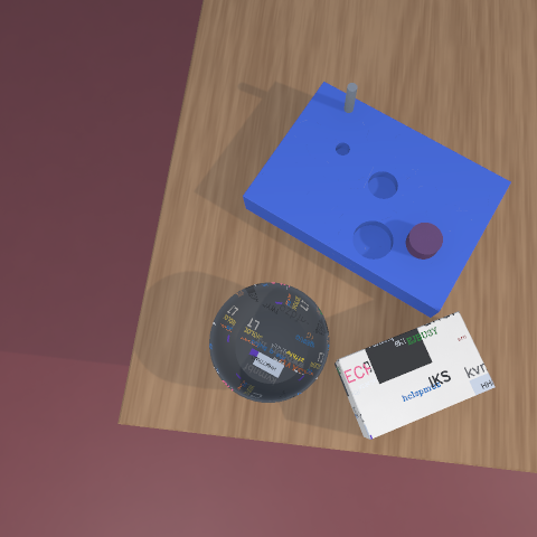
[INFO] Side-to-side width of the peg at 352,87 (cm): 1.0
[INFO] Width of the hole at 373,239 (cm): 3.8
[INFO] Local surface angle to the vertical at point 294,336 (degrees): 90
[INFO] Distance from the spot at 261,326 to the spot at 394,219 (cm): 16.0
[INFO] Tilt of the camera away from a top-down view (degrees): 16
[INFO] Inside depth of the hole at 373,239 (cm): 1.1
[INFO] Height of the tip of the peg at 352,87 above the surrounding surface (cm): 3.6
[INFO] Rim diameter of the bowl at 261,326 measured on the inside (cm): 10.0
